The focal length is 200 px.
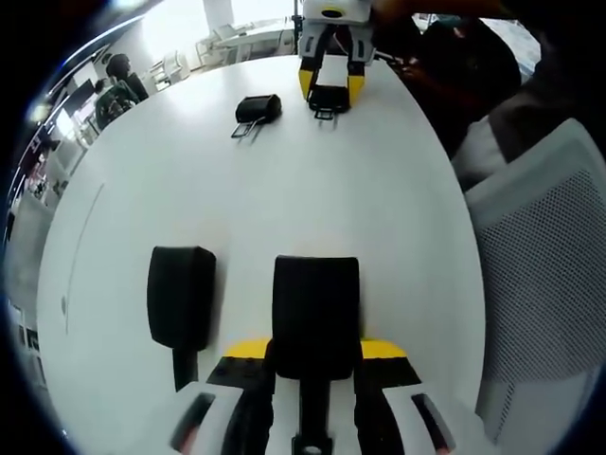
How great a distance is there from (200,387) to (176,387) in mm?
101

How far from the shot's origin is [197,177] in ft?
0.589

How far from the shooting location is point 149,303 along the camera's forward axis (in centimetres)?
10.4

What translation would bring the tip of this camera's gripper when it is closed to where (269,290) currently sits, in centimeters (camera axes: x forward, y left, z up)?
(2.0, 3.4, 2.5)

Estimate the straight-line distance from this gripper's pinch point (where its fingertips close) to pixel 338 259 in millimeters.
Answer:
50

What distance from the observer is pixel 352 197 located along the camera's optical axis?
0.533 feet

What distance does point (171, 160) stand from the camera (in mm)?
197

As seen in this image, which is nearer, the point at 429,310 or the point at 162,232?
the point at 429,310

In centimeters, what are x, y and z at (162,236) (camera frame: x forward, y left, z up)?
(15.4, 14.6, 0.5)

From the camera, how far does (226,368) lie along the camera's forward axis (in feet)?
0.218

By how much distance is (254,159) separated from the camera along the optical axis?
0.184m

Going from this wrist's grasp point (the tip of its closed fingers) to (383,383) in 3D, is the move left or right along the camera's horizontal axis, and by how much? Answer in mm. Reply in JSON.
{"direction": "right", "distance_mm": 23}

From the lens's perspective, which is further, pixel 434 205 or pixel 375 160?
pixel 375 160

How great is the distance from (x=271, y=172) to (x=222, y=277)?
0.103 metres

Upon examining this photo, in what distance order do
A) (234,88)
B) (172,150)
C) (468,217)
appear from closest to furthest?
(468,217) → (172,150) → (234,88)

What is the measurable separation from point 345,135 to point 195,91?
1.245ft

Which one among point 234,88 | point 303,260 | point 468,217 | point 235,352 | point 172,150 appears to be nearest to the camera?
point 235,352

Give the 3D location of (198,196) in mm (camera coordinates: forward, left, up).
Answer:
(169, 112, 44)

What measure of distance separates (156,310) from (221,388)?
92 mm

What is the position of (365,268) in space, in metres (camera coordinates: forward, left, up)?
(0.139, -0.037, -0.019)

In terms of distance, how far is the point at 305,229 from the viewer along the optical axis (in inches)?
5.99

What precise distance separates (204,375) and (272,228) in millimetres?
129

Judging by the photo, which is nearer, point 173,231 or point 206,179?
point 173,231

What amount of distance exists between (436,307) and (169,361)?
21.6 cm

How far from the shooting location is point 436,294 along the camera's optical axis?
0.423 ft

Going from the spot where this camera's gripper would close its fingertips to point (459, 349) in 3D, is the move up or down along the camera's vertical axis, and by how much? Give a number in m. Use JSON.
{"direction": "down", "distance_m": 0.026}

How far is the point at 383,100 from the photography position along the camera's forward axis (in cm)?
23.2
